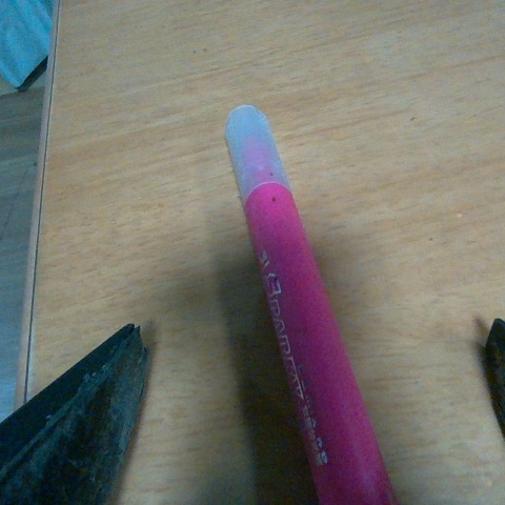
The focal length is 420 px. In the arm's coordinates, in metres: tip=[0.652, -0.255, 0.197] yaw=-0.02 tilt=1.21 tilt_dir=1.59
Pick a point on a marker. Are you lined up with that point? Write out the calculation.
Marker: at (297, 317)
Spot straight below the gripper: (306, 346)
Gap right in the picture: about -0.002 m
Gap up in the picture: about 0.000 m
Picture right, in the arm's axes = (cos(yaw), sin(yaw)) = (cos(-0.02), sin(-0.02)) = (1.000, -0.020)
Picture up, in the arm's axes = (-sin(yaw), cos(yaw)) = (0.020, 1.000)
Move = gap right * picture right + gap up * picture up = -0.002 * (1.000, -0.020) + 0.000 * (0.020, 1.000) = (-0.002, 0.000) m
New position = tip + move = (0.652, -0.255) + (-0.002, 0.000) = (0.650, -0.255) m
Distance to move = sqrt((-0.002)^2 + 0.000^2) = 0.002 m
Lined up (within 0.02 m)? 0.002 < 0.02, so yes
